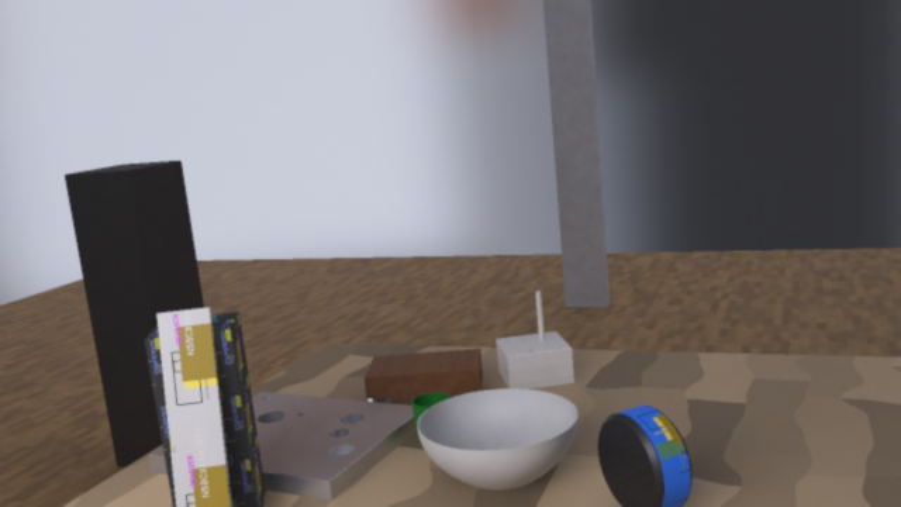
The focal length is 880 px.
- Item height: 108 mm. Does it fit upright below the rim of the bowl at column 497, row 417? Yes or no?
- no
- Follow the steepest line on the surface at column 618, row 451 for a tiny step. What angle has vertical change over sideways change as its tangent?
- 90 degrees
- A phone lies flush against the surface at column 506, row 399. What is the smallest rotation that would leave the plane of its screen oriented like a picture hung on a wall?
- 12 degrees
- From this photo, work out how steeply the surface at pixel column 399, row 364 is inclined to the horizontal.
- 0 degrees
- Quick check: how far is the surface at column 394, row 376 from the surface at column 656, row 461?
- 408 mm
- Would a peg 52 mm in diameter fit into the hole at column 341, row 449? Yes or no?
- no
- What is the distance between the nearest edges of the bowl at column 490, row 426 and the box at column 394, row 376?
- 130 mm
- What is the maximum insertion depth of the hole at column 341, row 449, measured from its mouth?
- 8 mm
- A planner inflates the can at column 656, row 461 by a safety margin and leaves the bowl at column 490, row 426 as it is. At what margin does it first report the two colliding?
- 29 mm
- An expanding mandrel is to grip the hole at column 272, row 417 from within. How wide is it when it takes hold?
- 33 mm
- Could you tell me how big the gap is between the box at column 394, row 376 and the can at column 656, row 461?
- 278 mm
